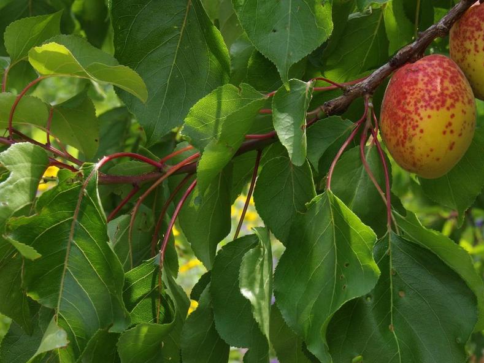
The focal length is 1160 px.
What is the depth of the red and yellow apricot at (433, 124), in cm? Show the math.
Edge pixels: (428, 55), (428, 179)
Actual size ≈ 5.1 cm
Size in pixels = 179 - 55 = 124 px
Depth = focal length × actual size / size in pixels = 1160 × 5.1 / 124 = 47.7 cm
